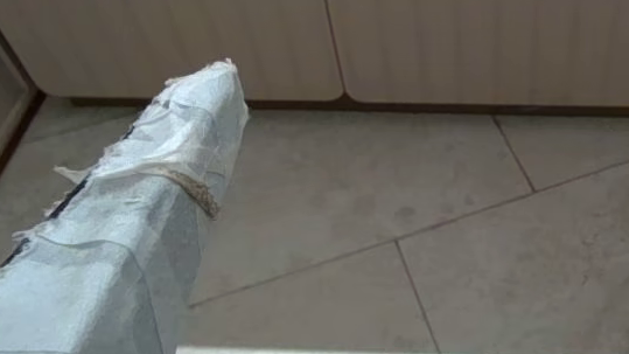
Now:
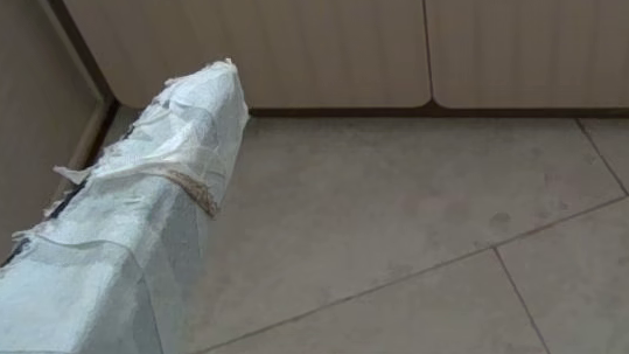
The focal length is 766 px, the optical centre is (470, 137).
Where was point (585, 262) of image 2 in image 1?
[484, 257]
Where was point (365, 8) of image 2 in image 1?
[268, 1]
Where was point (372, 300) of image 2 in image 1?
[270, 290]
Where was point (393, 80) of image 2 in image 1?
[305, 73]
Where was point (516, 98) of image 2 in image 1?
[428, 94]
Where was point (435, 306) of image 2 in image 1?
[331, 297]
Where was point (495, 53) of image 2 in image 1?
[401, 48]
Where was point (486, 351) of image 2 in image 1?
[375, 342]
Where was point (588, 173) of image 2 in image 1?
[499, 169]
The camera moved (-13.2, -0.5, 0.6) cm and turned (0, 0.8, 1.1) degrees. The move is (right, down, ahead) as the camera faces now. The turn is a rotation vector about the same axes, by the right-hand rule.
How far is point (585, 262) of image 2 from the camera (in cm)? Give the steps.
Same point in image 1: (484, 257)
Lens distortion: small
Corrected for the turn = (484, 257) rotated by (0, -0.8, -1.1) degrees = (476, 257)
Shift in x = 476 - 585 = -109 px
Pixels from centre = 476 - 470 = 6 px
Depth = (focal length · move right - pixels from centre · move ahead) / shift = (766 · (-13.2) - 6 · 0.6) / (-109) = (-10111.2 - 3.6) / (-109) = -10114.8 / (-109) = 92.8 cm
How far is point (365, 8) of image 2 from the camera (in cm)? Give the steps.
Same point in image 1: (268, 1)
Lens distortion: small
Corrected for the turn = (268, 1) rotated by (0, -0.8, -1.1) degrees = (254, 5)
Shift in x = 254 - 365 = -111 px
Pixels from centre = 254 - 470 = -216 px
Depth = (focal length · move right - pixels from centre · move ahead) / shift = (766 · (-13.2) - (-216) · 0.6) / (-111) = (-10111.2 - (-129.6)) / (-111) = -9981.6 / (-111) = 89.9 cm
